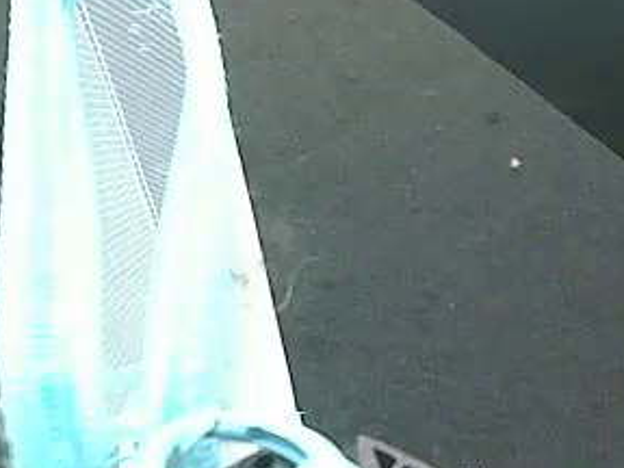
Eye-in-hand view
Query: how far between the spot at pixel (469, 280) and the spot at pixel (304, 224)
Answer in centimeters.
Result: Straight-line distance, the spot at pixel (469, 280) to the spot at pixel (304, 224): 7.4 centimeters.
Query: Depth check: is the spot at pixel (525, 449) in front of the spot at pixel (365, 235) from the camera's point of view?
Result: yes
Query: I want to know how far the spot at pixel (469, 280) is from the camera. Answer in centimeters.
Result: The spot at pixel (469, 280) has a depth from the camera of 41.5 centimeters.
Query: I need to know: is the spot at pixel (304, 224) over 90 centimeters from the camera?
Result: no
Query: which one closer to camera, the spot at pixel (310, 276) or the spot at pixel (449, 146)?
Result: Of the spot at pixel (310, 276) and the spot at pixel (449, 146), the one in front from the camera's view is the spot at pixel (310, 276).
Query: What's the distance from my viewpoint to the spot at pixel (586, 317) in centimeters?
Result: The distance from the camera to the spot at pixel (586, 317) comes out to 41.2 centimeters.
